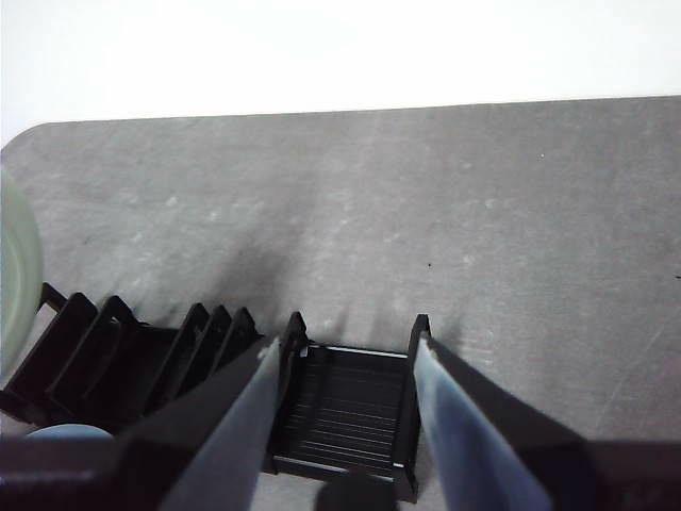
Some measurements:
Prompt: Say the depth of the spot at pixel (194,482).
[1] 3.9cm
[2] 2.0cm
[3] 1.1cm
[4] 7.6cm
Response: 4

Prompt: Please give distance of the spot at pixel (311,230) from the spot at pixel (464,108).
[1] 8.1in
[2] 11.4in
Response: 2

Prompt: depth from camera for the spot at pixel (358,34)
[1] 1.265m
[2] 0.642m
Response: 2

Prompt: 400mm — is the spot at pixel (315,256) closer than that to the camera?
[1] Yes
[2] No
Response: 2

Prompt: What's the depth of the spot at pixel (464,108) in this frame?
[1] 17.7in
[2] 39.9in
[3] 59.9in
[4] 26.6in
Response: 4

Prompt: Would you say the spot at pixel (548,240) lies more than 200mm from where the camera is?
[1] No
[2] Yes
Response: 2

